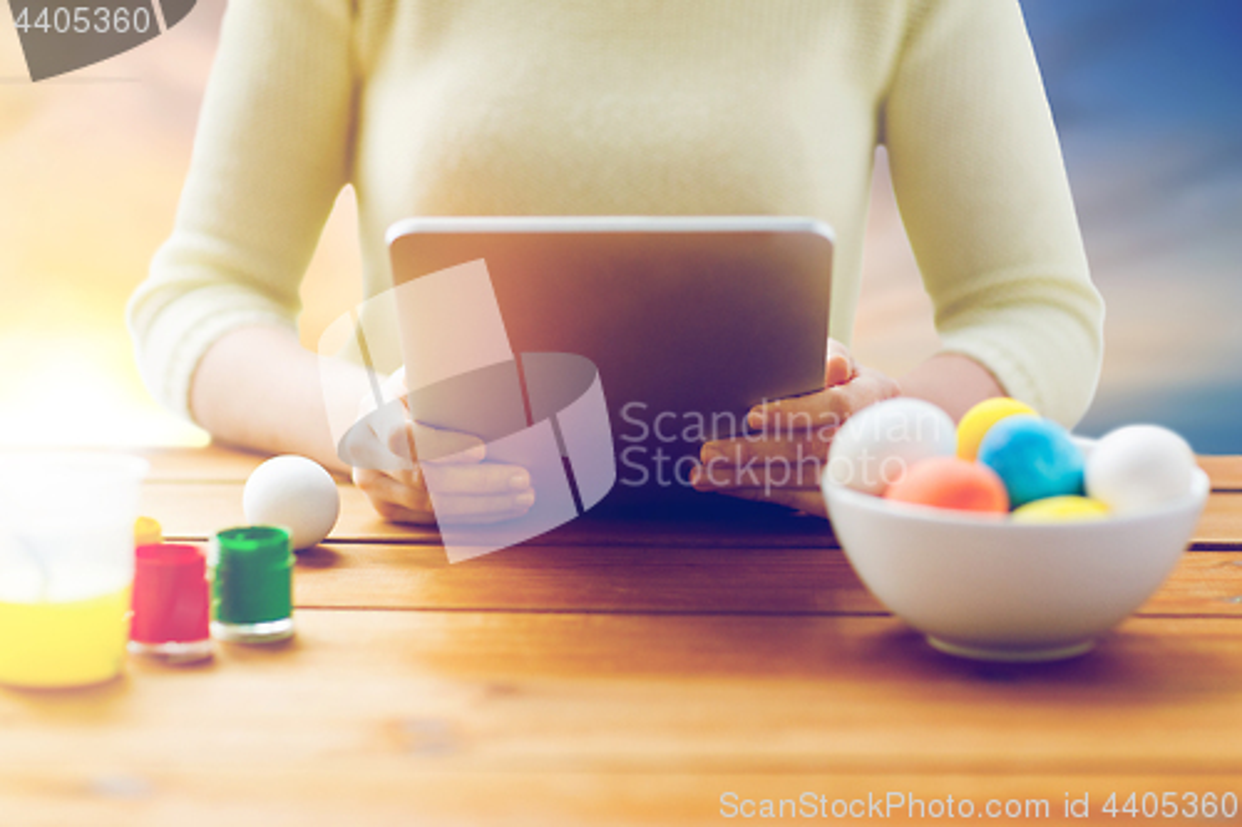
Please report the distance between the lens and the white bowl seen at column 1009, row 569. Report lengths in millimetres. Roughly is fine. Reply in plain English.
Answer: The white bowl seen at column 1009, row 569 lies at roughly 581 millimetres from the camera.
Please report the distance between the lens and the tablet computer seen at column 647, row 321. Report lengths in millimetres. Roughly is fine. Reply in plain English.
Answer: The tablet computer seen at column 647, row 321 lies at roughly 740 millimetres from the camera.
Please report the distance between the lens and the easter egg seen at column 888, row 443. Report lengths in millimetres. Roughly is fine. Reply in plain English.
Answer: The easter egg seen at column 888, row 443 lies at roughly 648 millimetres from the camera.
